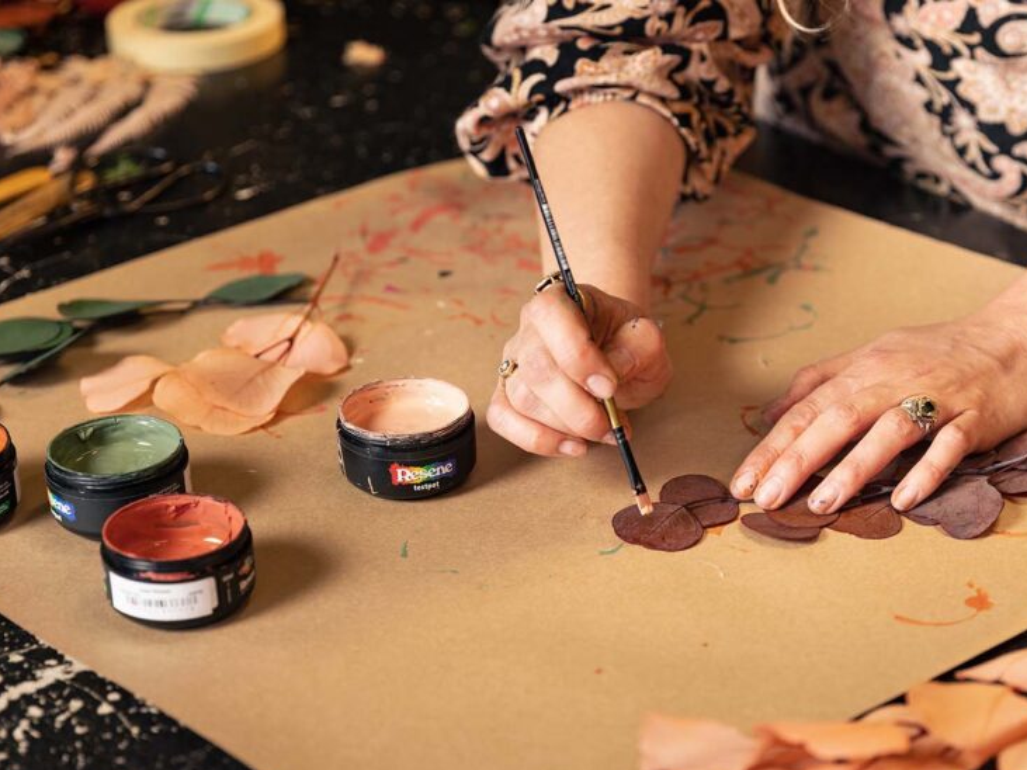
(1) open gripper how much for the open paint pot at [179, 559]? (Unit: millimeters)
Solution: 62 millimetres.
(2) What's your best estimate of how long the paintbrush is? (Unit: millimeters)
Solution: 183 millimetres.
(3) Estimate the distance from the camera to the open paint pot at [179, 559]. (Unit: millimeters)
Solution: 976 millimetres.
